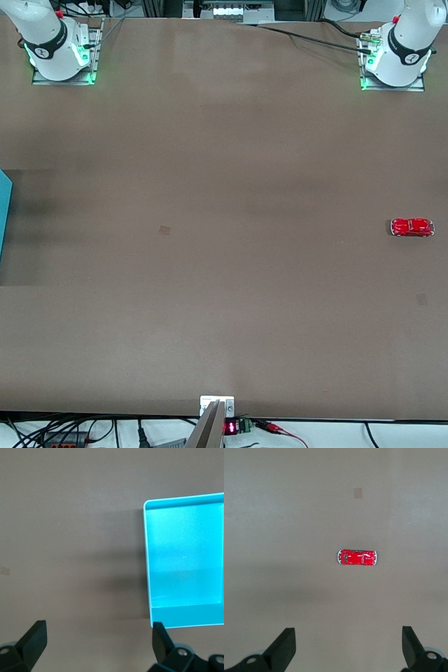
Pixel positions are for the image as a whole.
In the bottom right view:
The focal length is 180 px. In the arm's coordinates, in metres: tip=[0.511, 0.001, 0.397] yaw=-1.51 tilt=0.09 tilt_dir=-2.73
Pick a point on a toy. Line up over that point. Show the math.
Toy: pixel (357, 557)
Where the gripper would land: (354, 561)
Gap right in the picture ≈ 0.010 m
Gap up in the picture ≈ 0.009 m
Picture right, in the arm's axes = (cos(yaw), sin(yaw)) = (cos(-1.51), sin(-1.51)) = (0.061, -0.998)
Picture up, in the arm's axes = (-sin(yaw), cos(yaw)) = (0.998, 0.061)
Move = gap right * picture right + gap up * picture up = 0.010 * (0.061, -0.998) + 0.009 * (0.998, 0.061) = (0.010, -0.009) m
New position = tip + move = (0.511, 0.001) + (0.010, -0.009) = (0.521, -0.008) m
Distance to move = sqrt(0.010^2 + (-0.009)^2) = 0.013 m
Lined up before moving (within 0.02 m)? 0.013 < 0.02, so yes
